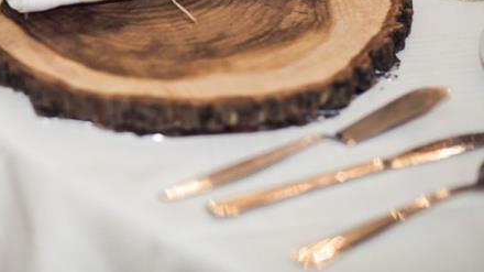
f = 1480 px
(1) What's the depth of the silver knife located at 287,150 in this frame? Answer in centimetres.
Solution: 91.3 centimetres
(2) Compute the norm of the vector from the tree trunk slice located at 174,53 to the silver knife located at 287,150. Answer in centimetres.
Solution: 9.8 centimetres
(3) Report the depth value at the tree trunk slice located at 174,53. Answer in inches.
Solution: 37.6 inches
